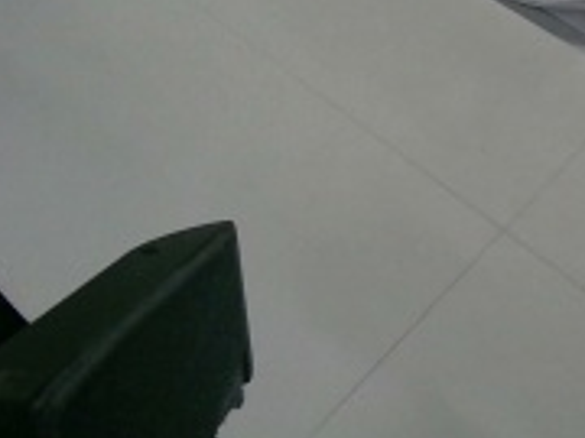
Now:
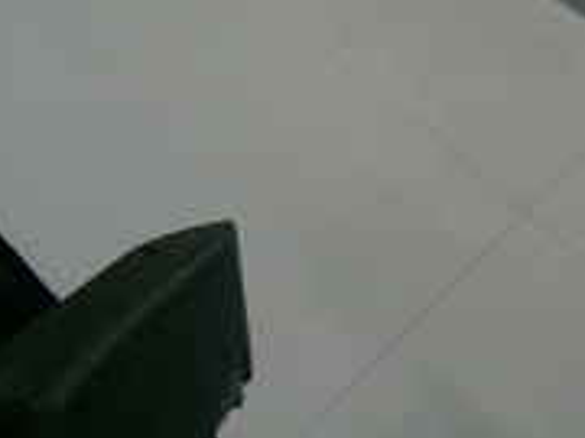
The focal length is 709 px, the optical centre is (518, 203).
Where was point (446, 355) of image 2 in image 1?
[429, 373]
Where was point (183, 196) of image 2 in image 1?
[163, 227]
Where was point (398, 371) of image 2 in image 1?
[381, 391]
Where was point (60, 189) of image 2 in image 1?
[40, 226]
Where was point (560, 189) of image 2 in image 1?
[537, 205]
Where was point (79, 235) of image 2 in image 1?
[60, 270]
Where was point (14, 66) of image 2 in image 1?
out of view
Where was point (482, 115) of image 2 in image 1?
[458, 135]
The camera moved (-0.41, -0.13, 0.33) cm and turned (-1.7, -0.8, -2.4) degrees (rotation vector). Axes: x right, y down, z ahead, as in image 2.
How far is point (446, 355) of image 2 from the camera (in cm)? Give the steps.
In image 1: (429, 373)
Lens distortion: small
Without the rotation = (429, 373) rotated by (1.7, 0.8, 2.4) degrees = (433, 347)
Parallax in x = 433 − 446 = -13 px
Pixels from centre = 433 − 518 = -85 px
Depth = (focal length × move right − pixels from centre × move ahead) ÷ parallax = (709 × (-0.41) − (-85) × 0.33) ÷ (-13) = (-290.69 − (-28.05)) ÷ (-13) = -262.64 ÷ (-13) = 20.2 cm
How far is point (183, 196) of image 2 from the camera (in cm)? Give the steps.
In image 1: (163, 227)
Lens distortion: small
Without the rotation = (163, 227) rotated by (1.7, 0.8, 2.4) degrees = (175, 191)
Parallax in x = 175 − 183 = -8 px, too small to triangulate
Depth ≈ 21.2 cm
